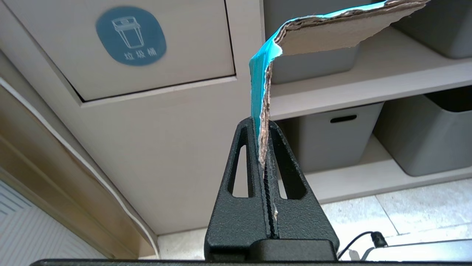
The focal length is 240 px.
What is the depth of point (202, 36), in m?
0.39
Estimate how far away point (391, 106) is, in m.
0.80
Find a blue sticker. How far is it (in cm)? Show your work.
Pixel: (128, 29)
Edges: (105, 48), (158, 22)
Span in the image = sqrt((158 - 105)^2 + (48 - 22)^2) = 59 px
Real span ≈ 9.7 cm
Depth = focal length * real span / span in the image = 240 * 9.7 / 59 = 39.5 cm
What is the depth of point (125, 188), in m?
0.60
